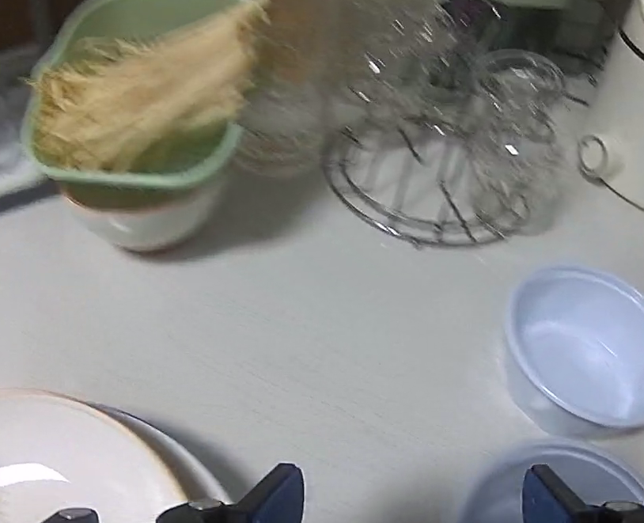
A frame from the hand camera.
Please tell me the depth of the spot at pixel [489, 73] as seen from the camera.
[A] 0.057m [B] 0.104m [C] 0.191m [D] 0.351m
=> D
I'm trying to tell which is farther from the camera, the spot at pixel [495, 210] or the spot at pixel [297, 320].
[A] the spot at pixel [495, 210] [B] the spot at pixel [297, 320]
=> A
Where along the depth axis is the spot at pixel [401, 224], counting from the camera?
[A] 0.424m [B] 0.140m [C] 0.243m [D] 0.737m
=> A
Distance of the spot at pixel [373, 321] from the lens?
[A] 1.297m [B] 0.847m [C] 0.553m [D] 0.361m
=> D
